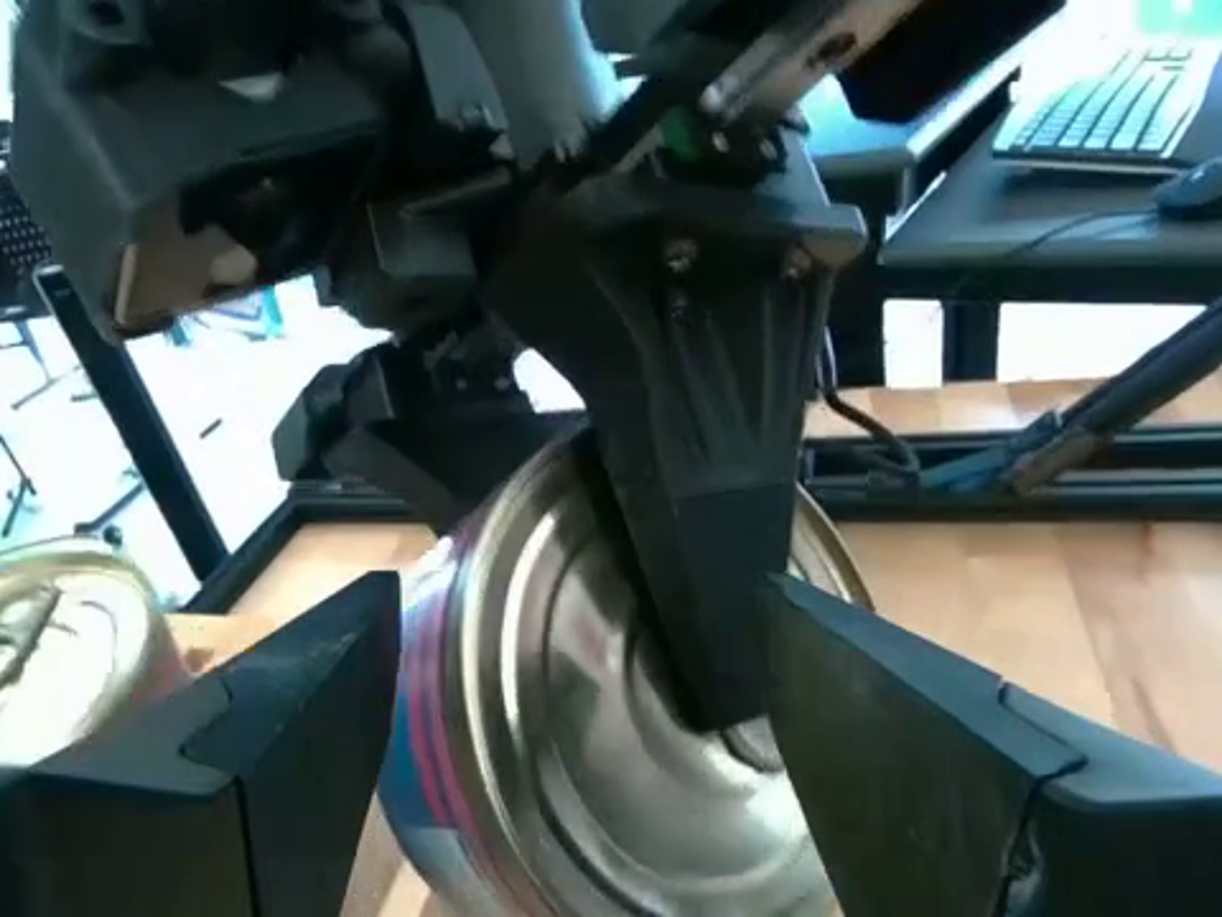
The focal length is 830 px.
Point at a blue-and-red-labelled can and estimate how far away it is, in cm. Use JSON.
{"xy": [576, 811], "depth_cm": 11.2}
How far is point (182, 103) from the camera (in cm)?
11.8
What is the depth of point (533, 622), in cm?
11.8
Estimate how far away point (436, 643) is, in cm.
11.5
